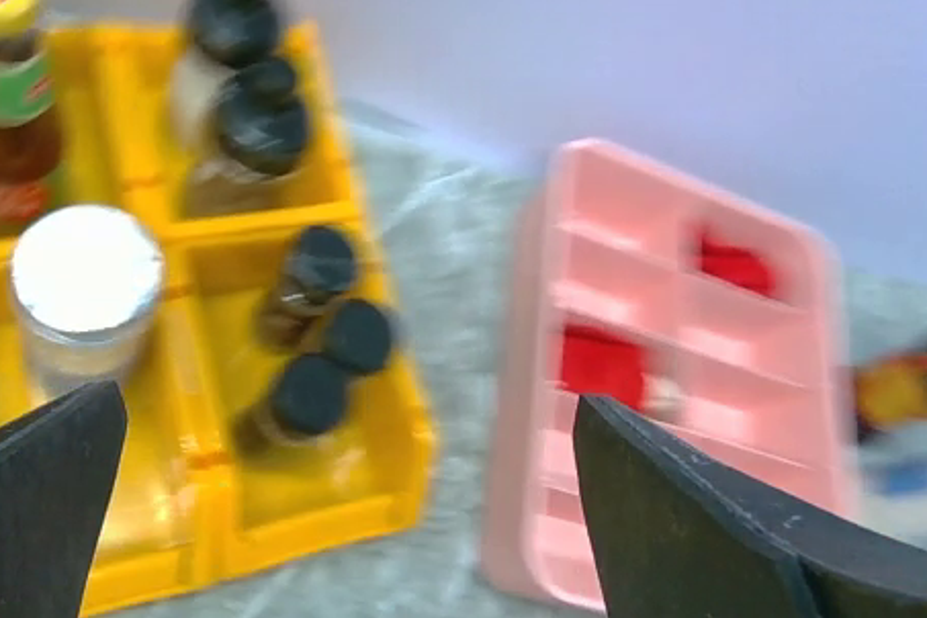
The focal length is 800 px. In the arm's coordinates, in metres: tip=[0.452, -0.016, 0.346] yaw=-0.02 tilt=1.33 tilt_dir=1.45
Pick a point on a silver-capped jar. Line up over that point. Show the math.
Silver-capped jar: pixel (84, 265)
Spot straight below the gripper: (155, 572)
Offset right in the picture ≈ -0.055 m
Offset up in the picture ≈ 0.106 m
Picture right, in the arm's axes = (cos(yaw), sin(yaw)) = (cos(-0.02), sin(-0.02)) = (1.000, -0.020)
Picture up, in the arm's axes = (-sin(yaw), cos(yaw)) = (0.020, 1.000)
Move = offset right × picture right + offset up × picture up = -0.055 × (1.000, -0.020) + 0.106 × (0.020, 1.000) = (-0.053, 0.107) m
Target = tip + move = (0.452, -0.016) + (-0.053, 0.107) = (0.399, 0.091) m
Length of the move = √((-0.053)² + 0.107²) = 0.119 m
Already lined up (within 0.02 m)? 0.119 ≥ 0.02, so no
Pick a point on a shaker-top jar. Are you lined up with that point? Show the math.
Shaker-top jar: pixel (230, 21)
Spot straight below the gripper: (155, 572)
Offset right in the picture ≈ -0.006 m (measured parallel to the ground, though from here the point appears right of the landing spot)
Offset up in the picture ≈ 0.278 m
Picture right, in the arm's axes = (cos(yaw), sin(yaw)) = (cos(-0.02), sin(-0.02)) = (1.000, -0.020)
Picture up, in the arm's axes = (-sin(yaw), cos(yaw)) = (0.020, 1.000)
Move = offset right × picture right + offset up × picture up = -0.006 × (1.000, -0.020) + 0.278 × (0.020, 1.000) = (0.000, 0.278) m
Target = tip + move = (0.452, -0.016) + (0.000, 0.278) = (0.452, 0.262) m
Length of the move = √(0.000² + 0.278²) = 0.278 m
Lined up (within 0.02 m)? 0.278 ≥ 0.02, so no
